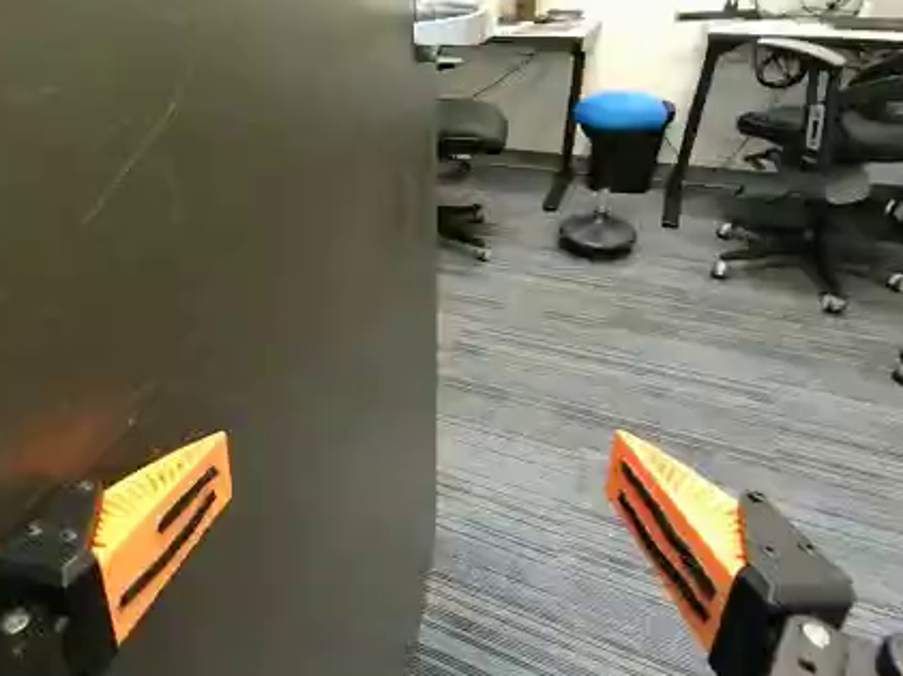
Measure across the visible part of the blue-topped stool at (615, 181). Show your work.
True size: about 60.4 cm
Opposite edges: (606, 257), (627, 91)
Apparent size = sqrt((627 - 606)^2 + (257 - 91)^2) = 167 px
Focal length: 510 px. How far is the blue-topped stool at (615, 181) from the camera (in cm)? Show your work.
Depth = focal length * true size / apparent size = 510 * 60.4 / 167 = 184.5 cm
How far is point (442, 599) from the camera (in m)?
1.03
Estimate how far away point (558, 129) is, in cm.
283.0
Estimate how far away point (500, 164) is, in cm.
304.3
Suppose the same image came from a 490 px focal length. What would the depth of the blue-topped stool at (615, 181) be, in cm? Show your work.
Depth = focal length * true size / apparent size = 490 * 60.4 / 167 = 177.2 cm
